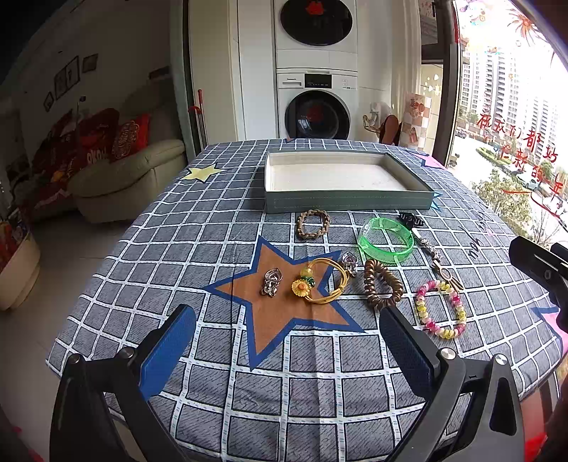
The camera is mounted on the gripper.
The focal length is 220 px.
Query: Pick the farther one: pixel (178, 348) or pixel (247, 110).
[1] pixel (178, 348) [2] pixel (247, 110)
Result: 2
Query: Where along the depth axis is pixel (328, 217), counting from the camera?
[1] 7.2 inches [2] 11.7 inches
Result: 2
Query: What's the distance from my viewpoint to pixel (367, 134)?
[1] 58.0 inches [2] 28.2 inches [3] 119.3 inches
Result: 1
Query: Give the depth of pixel (316, 68) relative to the camera.
[1] 11.2 inches [2] 46.0 inches [3] 22.7 inches
Result: 2
Query: Which is further into the scene, pixel (114, 216) or pixel (176, 288)?
[1] pixel (114, 216) [2] pixel (176, 288)
Result: 1
Query: How far from pixel (328, 217) is pixel (247, 110)?
[1] 213.8 inches [2] 112.9 inches [3] 59.6 inches [4] 31.5 inches
Result: 3
Query: Estimate the real-world distance between pixel (178, 348) and pixel (367, 134).
[1] 141.2 inches [2] 570.0 inches [3] 70.3 inches [4] 283.7 inches
Result: 3
